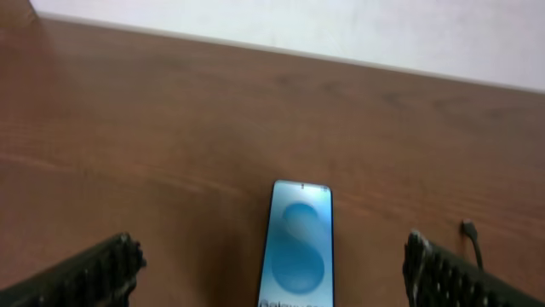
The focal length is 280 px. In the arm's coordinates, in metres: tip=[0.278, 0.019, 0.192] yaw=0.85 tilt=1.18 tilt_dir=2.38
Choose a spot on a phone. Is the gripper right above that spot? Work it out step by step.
Phone: at (298, 255)
Where the gripper would land: below the picture
Offset right in the picture: about 0.045 m
Offset up in the picture: about 0.074 m
Picture right, in the arm's axes = (cos(yaw), sin(yaw)) = (cos(0.85), sin(0.85)) = (0.660, 0.751)
Picture up, in the arm's axes = (-sin(yaw), cos(yaw)) = (-0.751, 0.660)
Move = offset right * picture right + offset up * picture up = 0.045 * (0.660, 0.751) + 0.074 * (-0.751, 0.660) = (-0.026, 0.083) m
Goal = tip + move = (0.278, 0.019) + (-0.026, 0.083) = (0.252, 0.102) m
Length of the move = sqrt((-0.026)^2 + 0.083^2) = 0.087 m
Lined up (within 0.02 m)? 0.087 >= 0.02, so no
